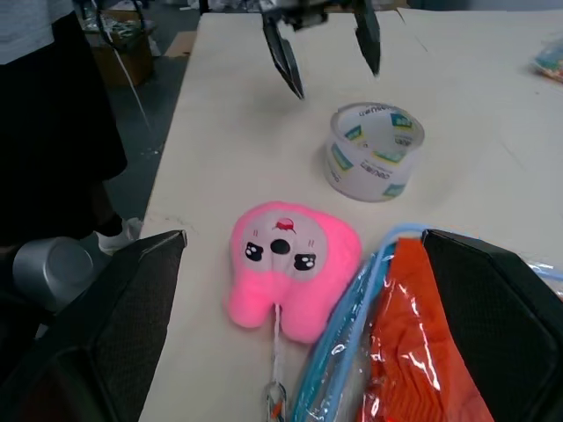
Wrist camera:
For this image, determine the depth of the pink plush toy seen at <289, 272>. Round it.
9 in from the camera.
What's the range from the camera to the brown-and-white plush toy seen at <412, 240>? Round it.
I'd need a view that shows the brown-and-white plush toy, and this one doesn't.
